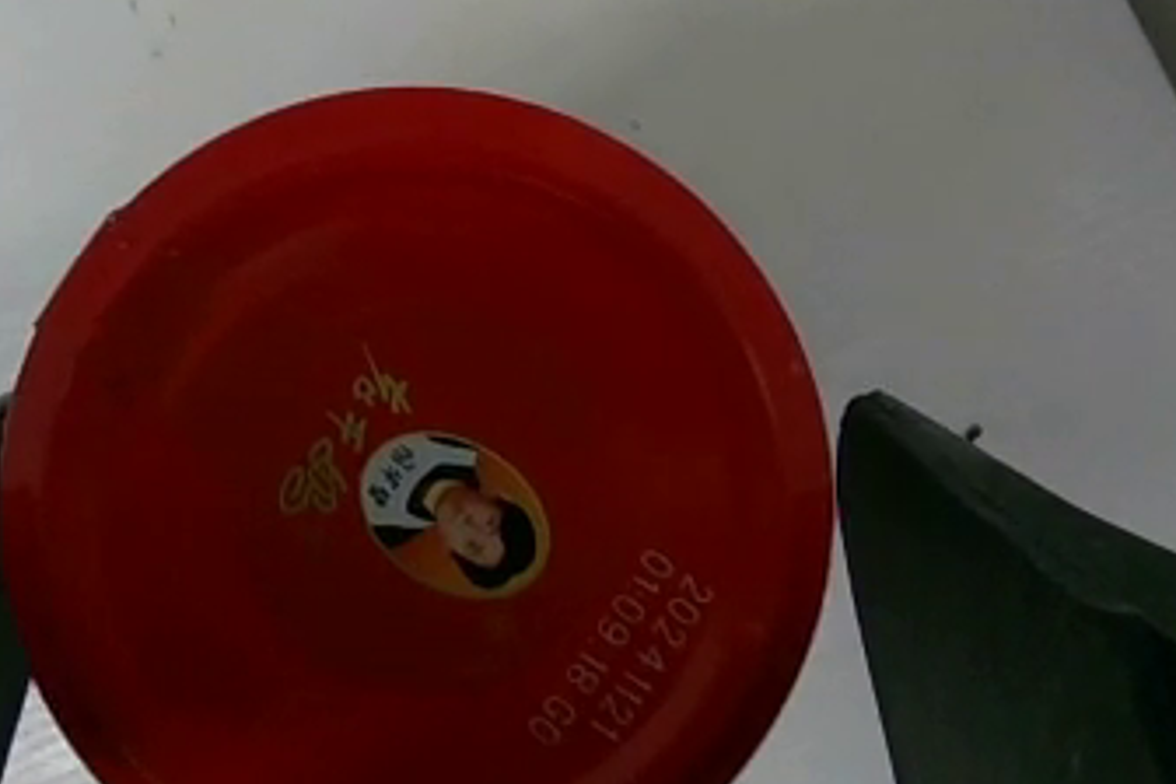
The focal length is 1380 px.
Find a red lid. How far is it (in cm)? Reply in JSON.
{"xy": [421, 446], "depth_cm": 10.6}
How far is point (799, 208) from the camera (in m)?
0.241
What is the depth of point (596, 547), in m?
0.105
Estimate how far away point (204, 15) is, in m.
0.243
